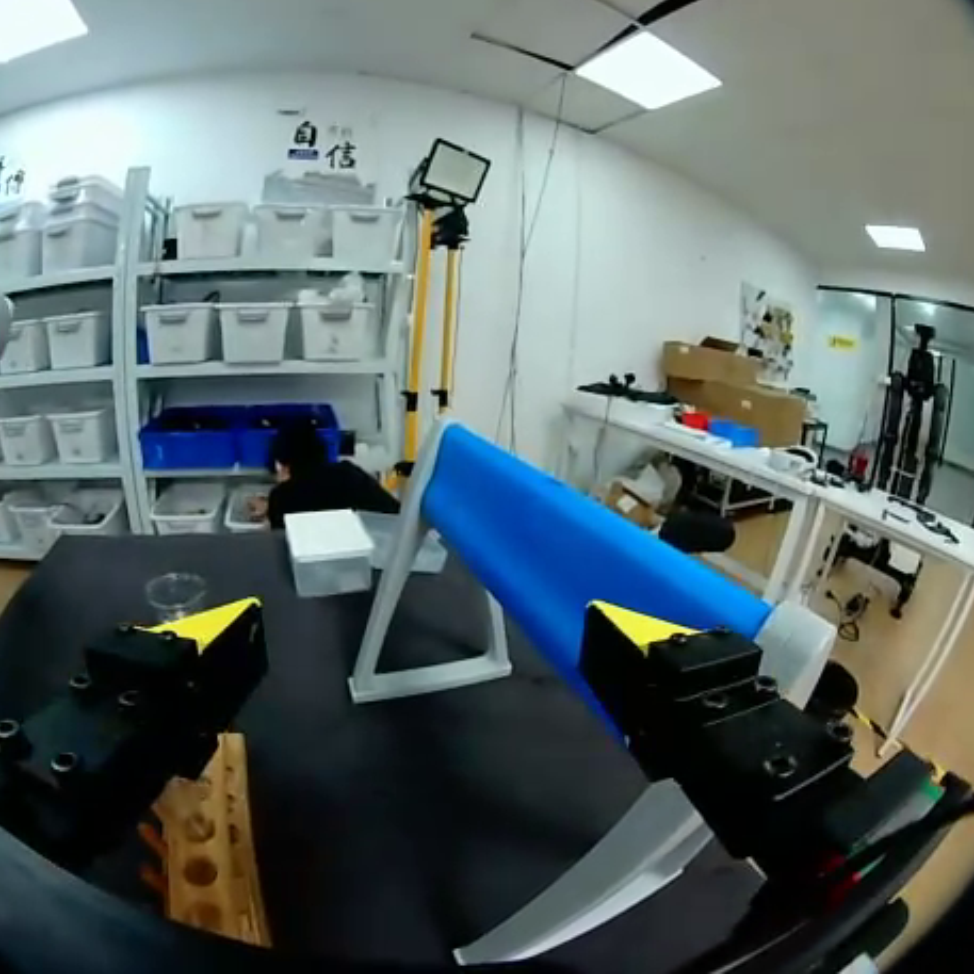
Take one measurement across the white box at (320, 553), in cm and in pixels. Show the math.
Real span ≈ 10.6 cm
Edge pixels: (290, 557), (373, 547)
Span in pixels = sqrt((373 - 290)^2 + (557 - 547)^2) = 84 px
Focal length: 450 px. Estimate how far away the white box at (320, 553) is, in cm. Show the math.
Distance from the camera = focal length * real span / span in pixels = 450 * 10.6 / 84 = 56.8 cm
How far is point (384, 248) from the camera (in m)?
1.713
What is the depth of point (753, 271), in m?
3.211
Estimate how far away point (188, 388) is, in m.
2.082
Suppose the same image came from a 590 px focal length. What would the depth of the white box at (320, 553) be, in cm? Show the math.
Distance from the camera = focal length * real span / span in pixels = 590 * 10.6 / 84 = 74.5 cm
